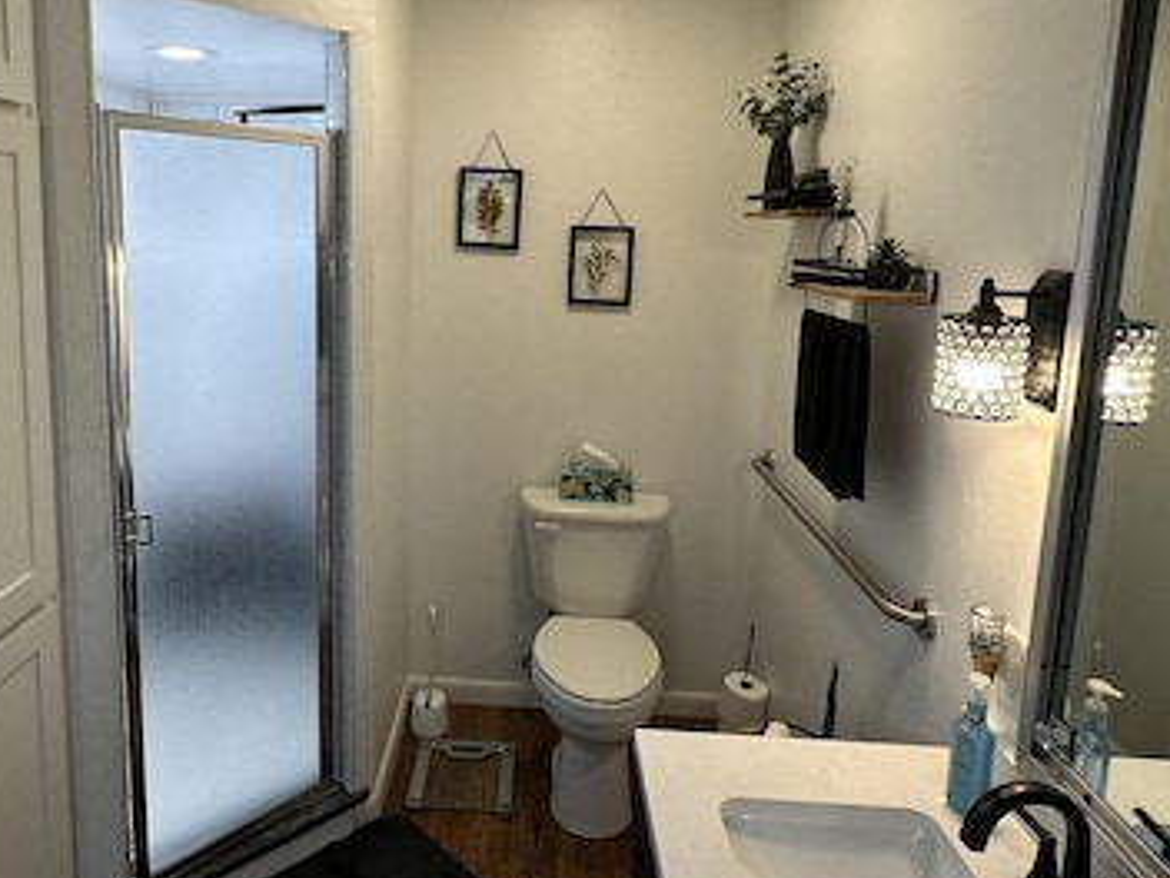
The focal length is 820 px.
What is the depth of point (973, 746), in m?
1.180
